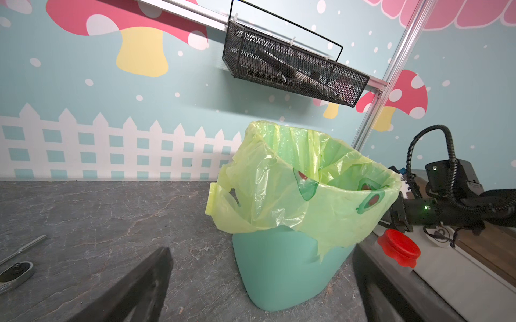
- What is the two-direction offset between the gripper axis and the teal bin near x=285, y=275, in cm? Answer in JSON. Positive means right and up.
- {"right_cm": 3.6, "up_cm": -17.1}
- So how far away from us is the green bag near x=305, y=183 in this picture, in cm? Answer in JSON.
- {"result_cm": 18.7}
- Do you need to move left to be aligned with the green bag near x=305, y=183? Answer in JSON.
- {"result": false}
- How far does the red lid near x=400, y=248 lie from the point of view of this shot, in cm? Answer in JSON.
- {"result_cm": 35.4}
